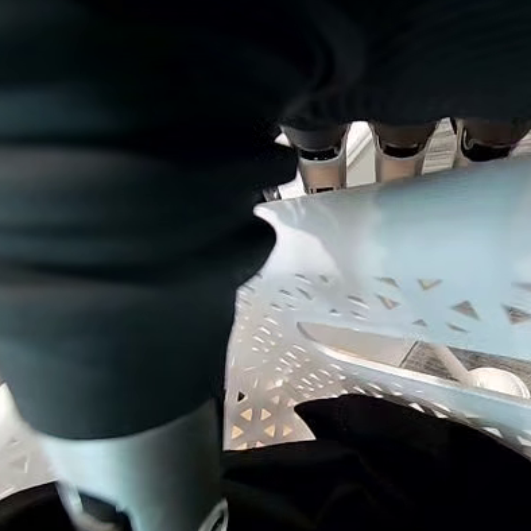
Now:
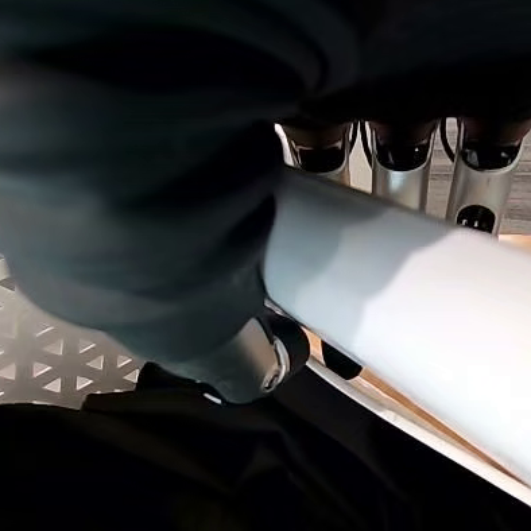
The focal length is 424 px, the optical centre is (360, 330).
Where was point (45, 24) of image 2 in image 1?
on the gripper
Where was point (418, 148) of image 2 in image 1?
on the gripper
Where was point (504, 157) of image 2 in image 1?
on the gripper
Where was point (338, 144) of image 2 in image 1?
on the gripper
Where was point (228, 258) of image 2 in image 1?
on the gripper
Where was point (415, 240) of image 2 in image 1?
moved
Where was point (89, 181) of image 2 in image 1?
on the gripper
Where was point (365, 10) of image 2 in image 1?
on the gripper
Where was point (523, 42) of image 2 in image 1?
on the gripper
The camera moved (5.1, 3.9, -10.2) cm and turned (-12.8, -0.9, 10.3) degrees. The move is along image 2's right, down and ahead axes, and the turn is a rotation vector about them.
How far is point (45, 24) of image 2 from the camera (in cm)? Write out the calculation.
Same point in image 1: it moves with the camera, so can't triangulate
Estimated depth ~ 4.3 cm
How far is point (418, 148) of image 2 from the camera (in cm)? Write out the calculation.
Same point in image 1: it moves with the camera, so can't triangulate
Estimated depth ~ 10.9 cm
